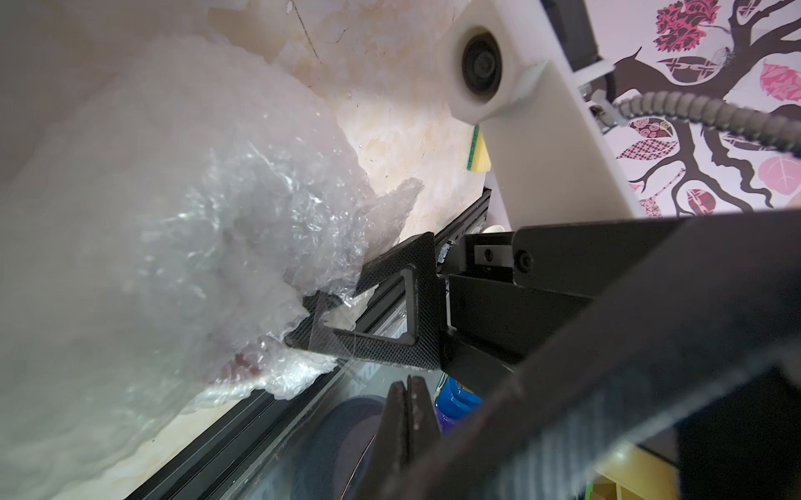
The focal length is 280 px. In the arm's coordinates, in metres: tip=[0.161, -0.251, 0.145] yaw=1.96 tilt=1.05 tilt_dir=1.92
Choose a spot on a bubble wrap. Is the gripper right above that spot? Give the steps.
Bubble wrap: pixel (195, 217)
Spot straight below the gripper: (320, 352)
Error right in the image ≈ -0.024 m
Error up in the image ≈ 0.064 m
Image right, in the arm's axes = (cos(yaw), sin(yaw)) = (cos(1.96), sin(1.96)) = (-0.379, 0.925)
Image up, in the arm's axes = (-sin(yaw), cos(yaw)) = (-0.925, -0.379)
Move = error right × image right + error up × image up = -0.024 × (-0.379, 0.925) + 0.064 × (-0.925, -0.379) = (-0.050, -0.046) m
Goal = tip + move = (0.161, -0.251) + (-0.050, -0.046) = (0.111, -0.297) m
Distance to move = √((-0.050)² + (-0.046)²) = 0.068 m
Lined up (within 0.02 m)? 0.068 ≥ 0.02, so no
